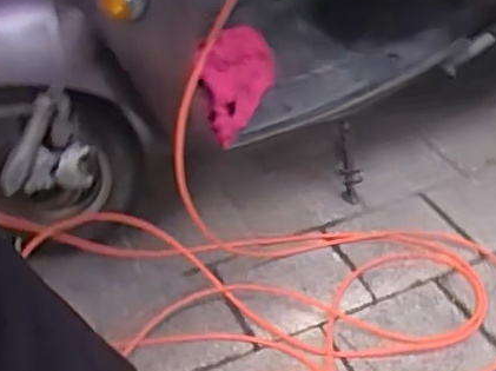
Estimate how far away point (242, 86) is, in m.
1.302
